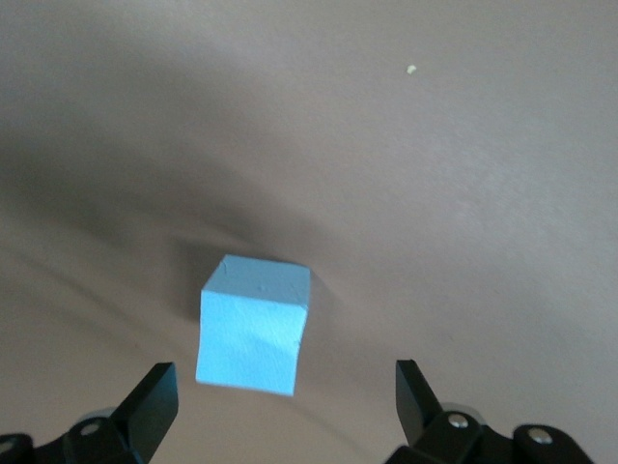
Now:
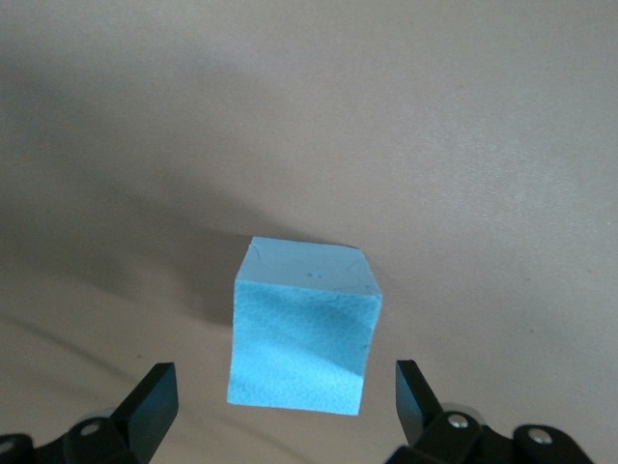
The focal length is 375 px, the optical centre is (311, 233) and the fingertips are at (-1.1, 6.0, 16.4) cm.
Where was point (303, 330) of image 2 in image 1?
[252, 330]
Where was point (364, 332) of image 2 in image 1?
[295, 332]
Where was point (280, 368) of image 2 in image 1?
[235, 357]
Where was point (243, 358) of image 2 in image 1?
[208, 349]
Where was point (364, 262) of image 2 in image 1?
[307, 279]
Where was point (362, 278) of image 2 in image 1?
[299, 293]
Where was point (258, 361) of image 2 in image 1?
[218, 351]
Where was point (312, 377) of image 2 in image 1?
[257, 364]
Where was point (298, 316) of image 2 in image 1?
[248, 320]
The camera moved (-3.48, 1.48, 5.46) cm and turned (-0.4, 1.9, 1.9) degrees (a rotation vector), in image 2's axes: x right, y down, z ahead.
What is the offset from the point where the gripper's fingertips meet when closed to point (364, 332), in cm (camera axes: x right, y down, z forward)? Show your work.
Match in image 1: (295, 332)
Lens distortion: small
Without the rotation = (295, 332) rotated by (0.4, -1.9, -1.9) degrees = (286, 330)
Shift in x = 286 - 364 = -78 px
Pixels from centre = 286 - 311 = -25 px
Depth = (focal length * move right - pixels from centre * move ahead) / shift = (375 * (-3.48) - (-25) * 5.46) / (-78) = (-1305 - (-136.5)) / (-78) = -1168.5 / (-78) = 15.0 cm
Right of the camera = (x - centre x) * depth / focal length = (364 - 311) * 15.0 / 375 = 2.1 cm
Down from the camera = (y - centre y) * depth / focal length = (332 - 233) * 15.0 / 375 = 4.0 cm
Offset = (right, down, depth) - fingertips = (2.1, 4.0, 15.0) - (-1.1, 6.0, 16.4) = (3.2, -2.0, -1.4) cm
Between the fingers? no
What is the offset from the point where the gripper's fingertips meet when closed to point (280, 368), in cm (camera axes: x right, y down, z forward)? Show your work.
Match in image 1: (235, 357)
Lens distortion: small
Without the rotation = (235, 357) rotated by (0.4, -1.9, -1.9) degrees = (226, 358)
Shift in x = 226 - 280 = -54 px
Pixels from centre = 226 - 311 = -85 px
Depth = (focal length * move right - pixels from centre * move ahead) / shift = (375 * (-3.48) - (-85) * 5.46) / (-54) = (-1305 - (-464.1)) / (-54) = -840.9 / (-54) = 15.6 cm
Right of the camera = (x - centre x) * depth / focal length = (280 - 311) * 15.6 / 375 = -1.3 cm
Down from the camera = (y - centre y) * depth / focal length = (368 - 233) * 15.6 / 375 = 5.6 cm
Offset = (right, down, depth) - fingertips = (-1.3, 5.6, 15.6) - (-1.1, 6.0, 16.4) = (-0.2, -0.4, -0.8) cm
Between the fingers? yes
